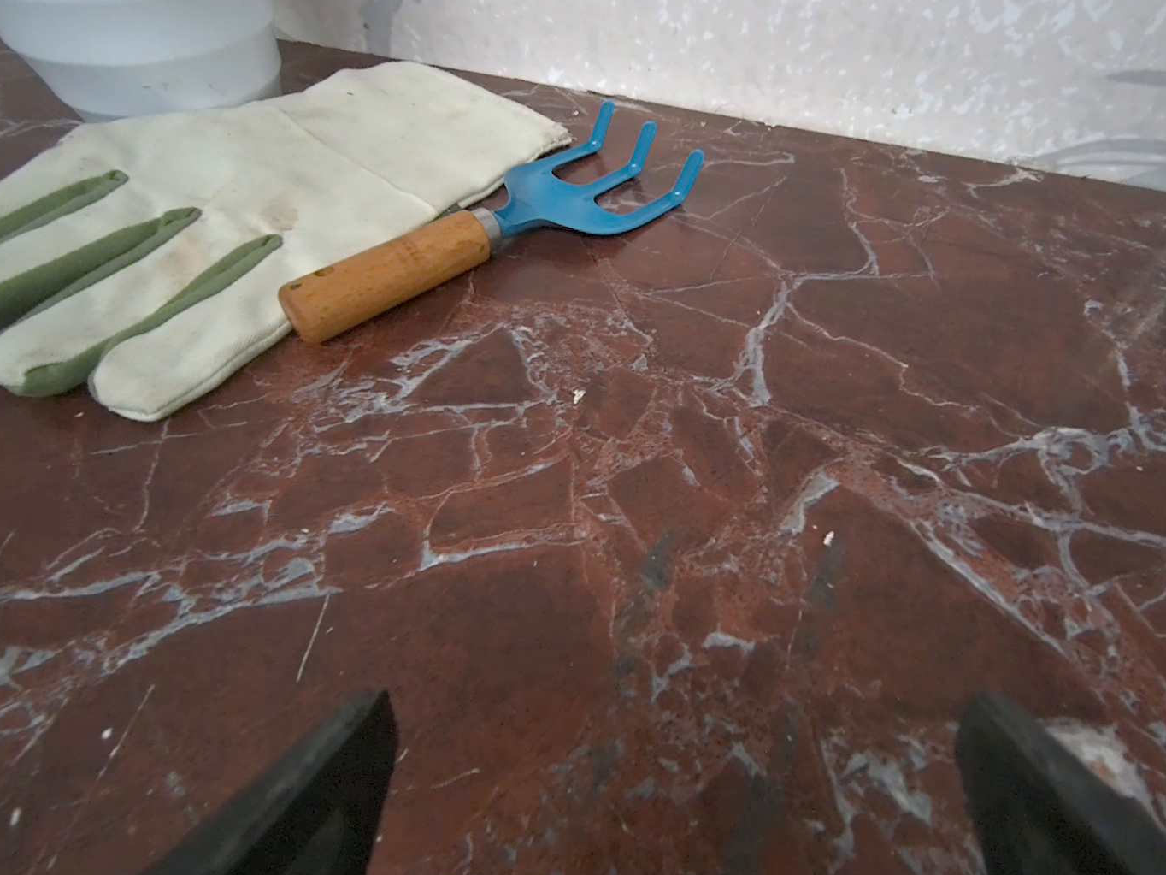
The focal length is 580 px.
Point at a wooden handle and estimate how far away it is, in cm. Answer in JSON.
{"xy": [378, 278], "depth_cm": 22.3}
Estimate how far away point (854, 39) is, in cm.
38.0
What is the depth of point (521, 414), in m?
0.21
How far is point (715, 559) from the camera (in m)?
0.18
